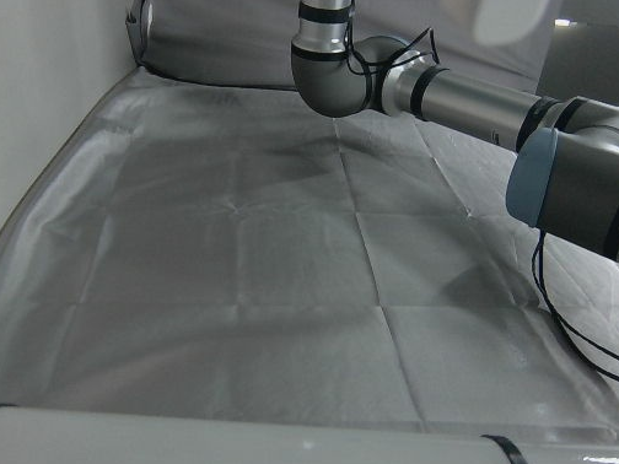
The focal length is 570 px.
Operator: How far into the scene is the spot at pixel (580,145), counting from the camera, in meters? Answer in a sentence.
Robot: From where the picture was taken, the spot at pixel (580,145) is about 0.651 meters away.
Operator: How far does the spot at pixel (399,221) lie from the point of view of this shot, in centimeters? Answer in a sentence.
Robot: From the viewpoint of this photo, the spot at pixel (399,221) is 86.3 centimeters away.
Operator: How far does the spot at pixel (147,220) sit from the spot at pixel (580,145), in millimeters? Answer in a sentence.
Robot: The distance of the spot at pixel (580,145) from the spot at pixel (147,220) is about 552 millimeters.
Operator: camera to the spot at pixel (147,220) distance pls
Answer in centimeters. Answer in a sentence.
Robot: In this image, the depth of the spot at pixel (147,220) is roughly 78.0 centimeters.
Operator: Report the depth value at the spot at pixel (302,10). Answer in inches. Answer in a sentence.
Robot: The camera sees the spot at pixel (302,10) at a depth of 33.2 inches.
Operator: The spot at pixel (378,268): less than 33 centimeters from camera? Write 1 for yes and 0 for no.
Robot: 0
